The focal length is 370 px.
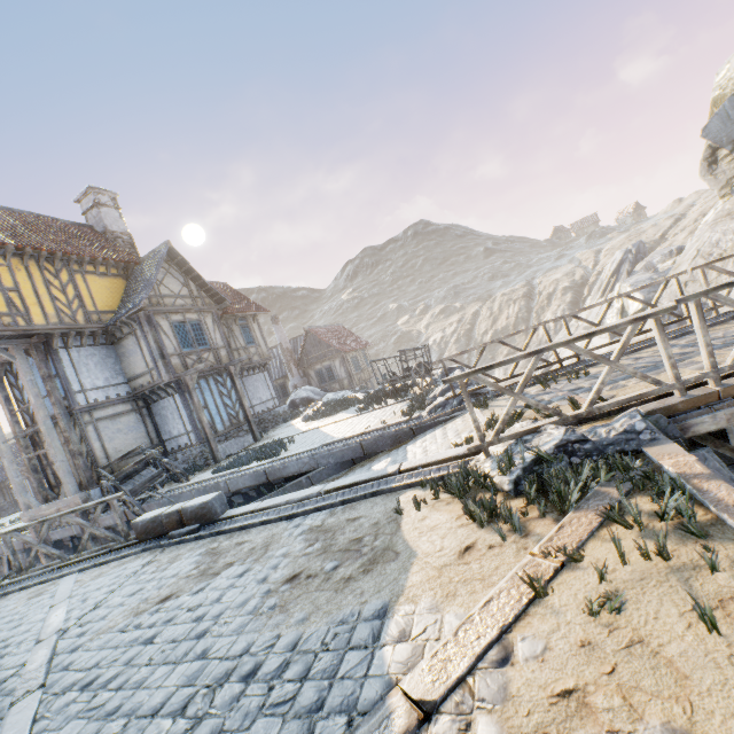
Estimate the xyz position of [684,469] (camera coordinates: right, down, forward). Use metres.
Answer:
(2.90, 0.94, 3.36)

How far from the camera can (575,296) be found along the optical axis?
50.3 metres

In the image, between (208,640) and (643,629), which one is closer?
(643,629)

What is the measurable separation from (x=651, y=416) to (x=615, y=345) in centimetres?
3111

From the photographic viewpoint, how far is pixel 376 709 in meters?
2.19

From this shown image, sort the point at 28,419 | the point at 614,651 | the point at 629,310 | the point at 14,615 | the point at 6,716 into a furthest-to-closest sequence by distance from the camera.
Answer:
the point at 629,310 > the point at 28,419 > the point at 14,615 > the point at 6,716 > the point at 614,651

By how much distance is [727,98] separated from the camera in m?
21.3

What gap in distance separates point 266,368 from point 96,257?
1046 centimetres

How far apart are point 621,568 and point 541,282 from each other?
66799 mm

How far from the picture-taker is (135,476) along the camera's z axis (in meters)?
13.7

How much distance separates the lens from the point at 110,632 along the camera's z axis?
442 cm

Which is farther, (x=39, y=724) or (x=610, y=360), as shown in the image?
(x=610, y=360)

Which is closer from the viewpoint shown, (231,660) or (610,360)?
(231,660)

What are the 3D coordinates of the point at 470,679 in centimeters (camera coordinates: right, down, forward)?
(62, 188, 221)

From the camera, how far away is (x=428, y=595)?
3047 millimetres

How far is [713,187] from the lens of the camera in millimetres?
26219

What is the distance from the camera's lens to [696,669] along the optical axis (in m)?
1.83

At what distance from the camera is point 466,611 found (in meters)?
2.73

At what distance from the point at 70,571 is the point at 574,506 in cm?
919

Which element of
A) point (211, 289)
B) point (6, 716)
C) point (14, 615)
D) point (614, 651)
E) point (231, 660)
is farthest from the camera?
point (211, 289)

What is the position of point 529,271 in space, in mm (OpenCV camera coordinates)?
(34021, -20076, 76938)

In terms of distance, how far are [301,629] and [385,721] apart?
1344 mm

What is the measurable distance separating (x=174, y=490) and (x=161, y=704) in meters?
10.7
